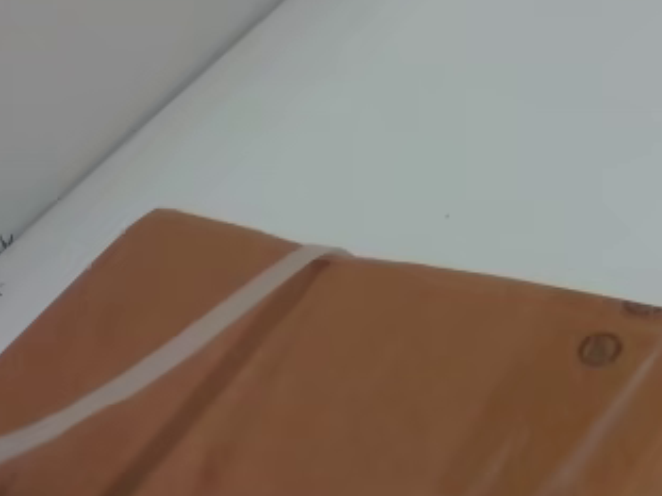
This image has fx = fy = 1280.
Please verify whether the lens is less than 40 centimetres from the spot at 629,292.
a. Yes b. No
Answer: b
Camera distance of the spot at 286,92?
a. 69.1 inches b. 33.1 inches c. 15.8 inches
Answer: b
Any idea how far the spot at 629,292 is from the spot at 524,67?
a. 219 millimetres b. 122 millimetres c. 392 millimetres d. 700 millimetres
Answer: a
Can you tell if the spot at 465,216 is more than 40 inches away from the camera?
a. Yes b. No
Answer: b
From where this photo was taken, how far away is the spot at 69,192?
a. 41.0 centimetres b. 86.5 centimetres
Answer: b
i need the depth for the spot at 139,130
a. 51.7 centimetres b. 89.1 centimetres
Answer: b
